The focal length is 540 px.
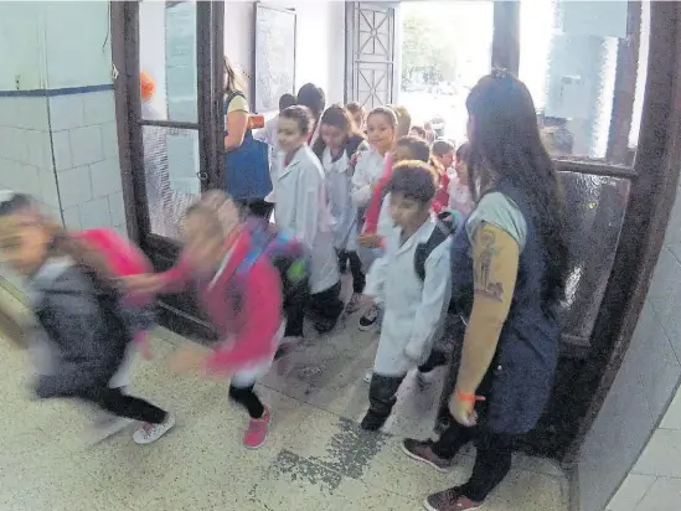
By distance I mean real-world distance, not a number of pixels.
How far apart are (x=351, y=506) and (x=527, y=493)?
0.56m

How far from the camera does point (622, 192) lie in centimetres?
152

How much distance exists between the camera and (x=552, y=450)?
1844 millimetres

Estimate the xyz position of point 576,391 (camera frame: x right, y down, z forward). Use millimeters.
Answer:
(726, 420, 1716)

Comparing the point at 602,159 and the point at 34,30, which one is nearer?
the point at 602,159

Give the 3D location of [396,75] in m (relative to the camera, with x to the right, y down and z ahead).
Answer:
(0.73, -2.38, 7.18)

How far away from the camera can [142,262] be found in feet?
6.34

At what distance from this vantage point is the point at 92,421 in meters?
1.95

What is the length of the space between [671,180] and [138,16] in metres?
2.03

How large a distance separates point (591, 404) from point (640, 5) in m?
1.11

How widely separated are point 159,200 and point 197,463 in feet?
4.13

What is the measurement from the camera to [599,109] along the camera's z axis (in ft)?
5.00

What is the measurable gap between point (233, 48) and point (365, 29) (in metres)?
2.57

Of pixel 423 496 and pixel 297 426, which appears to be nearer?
pixel 423 496

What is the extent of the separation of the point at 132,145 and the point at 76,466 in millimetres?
1387

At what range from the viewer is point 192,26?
7.13 feet

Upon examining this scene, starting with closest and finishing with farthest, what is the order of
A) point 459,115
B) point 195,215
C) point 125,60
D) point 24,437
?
point 195,215, point 24,437, point 125,60, point 459,115

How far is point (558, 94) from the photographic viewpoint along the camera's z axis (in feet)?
5.10

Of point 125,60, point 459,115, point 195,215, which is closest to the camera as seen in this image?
point 195,215

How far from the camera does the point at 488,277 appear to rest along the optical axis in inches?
48.8

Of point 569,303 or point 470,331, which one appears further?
point 569,303

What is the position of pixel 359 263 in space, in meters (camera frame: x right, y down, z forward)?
(0.09, 0.04, 2.85)

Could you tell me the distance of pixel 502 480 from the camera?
1.78m
